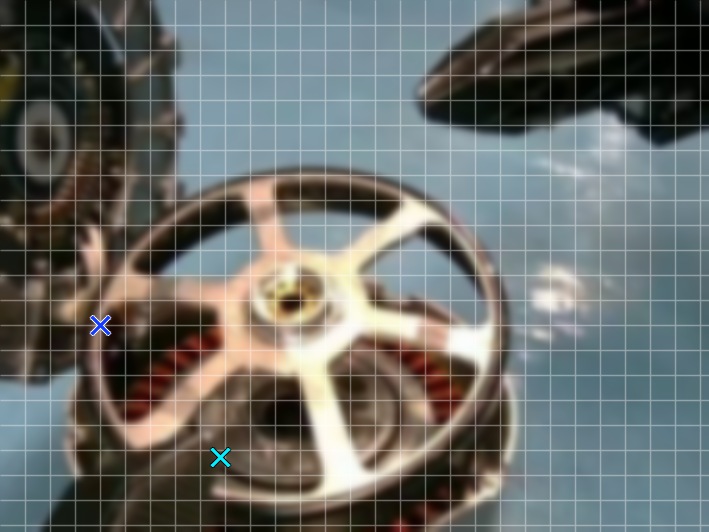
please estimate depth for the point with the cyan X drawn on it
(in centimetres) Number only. 13.6
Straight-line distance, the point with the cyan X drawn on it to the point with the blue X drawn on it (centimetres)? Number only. 3.7
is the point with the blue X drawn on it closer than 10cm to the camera no
